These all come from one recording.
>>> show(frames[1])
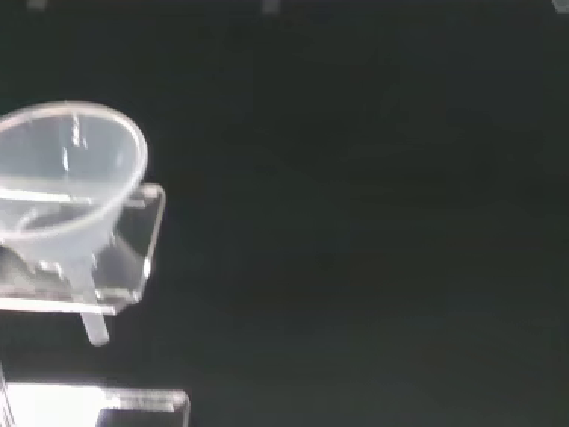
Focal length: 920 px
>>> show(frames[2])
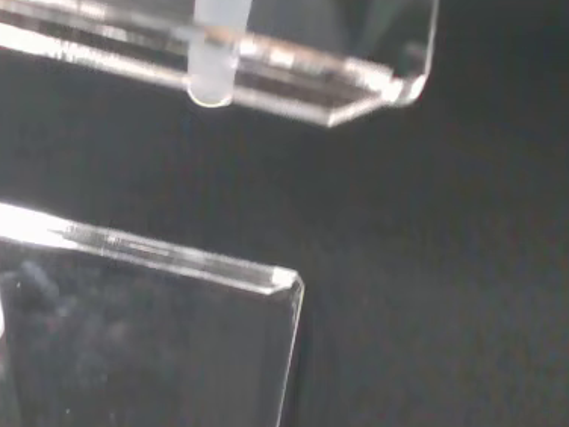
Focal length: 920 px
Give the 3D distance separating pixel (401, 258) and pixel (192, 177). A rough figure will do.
0.08 m.
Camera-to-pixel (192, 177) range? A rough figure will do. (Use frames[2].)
0.35 m.
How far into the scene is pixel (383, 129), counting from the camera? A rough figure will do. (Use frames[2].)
0.38 m.
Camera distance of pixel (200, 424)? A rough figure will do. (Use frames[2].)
0.29 m.
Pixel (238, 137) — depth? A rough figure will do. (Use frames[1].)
0.79 m.
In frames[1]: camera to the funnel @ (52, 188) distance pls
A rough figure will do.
0.43 m.
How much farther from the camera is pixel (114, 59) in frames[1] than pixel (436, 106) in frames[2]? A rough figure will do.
0.49 m.
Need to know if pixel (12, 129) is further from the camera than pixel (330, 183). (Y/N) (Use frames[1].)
N.
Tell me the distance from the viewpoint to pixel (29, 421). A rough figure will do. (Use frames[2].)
0.28 m.
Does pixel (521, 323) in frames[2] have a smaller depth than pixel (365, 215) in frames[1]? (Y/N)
Y.
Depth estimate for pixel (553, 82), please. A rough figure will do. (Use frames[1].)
0.86 m.
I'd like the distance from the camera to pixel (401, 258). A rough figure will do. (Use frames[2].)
0.34 m.
